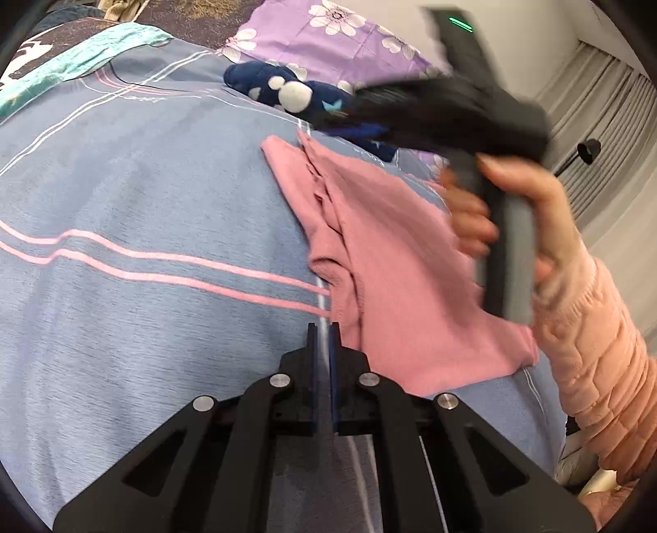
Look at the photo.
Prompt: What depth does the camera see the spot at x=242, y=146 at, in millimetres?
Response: 213 mm, roughly.

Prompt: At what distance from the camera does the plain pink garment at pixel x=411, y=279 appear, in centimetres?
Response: Roughly 19.8 cm.

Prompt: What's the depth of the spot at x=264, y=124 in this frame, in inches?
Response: Around 10.6 in.

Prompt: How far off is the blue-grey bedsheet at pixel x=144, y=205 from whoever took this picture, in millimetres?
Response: Looks like 122 mm.

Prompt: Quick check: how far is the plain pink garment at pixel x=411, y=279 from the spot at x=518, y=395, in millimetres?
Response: I get 201 mm.

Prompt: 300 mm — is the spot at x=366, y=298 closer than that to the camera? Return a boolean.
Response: True

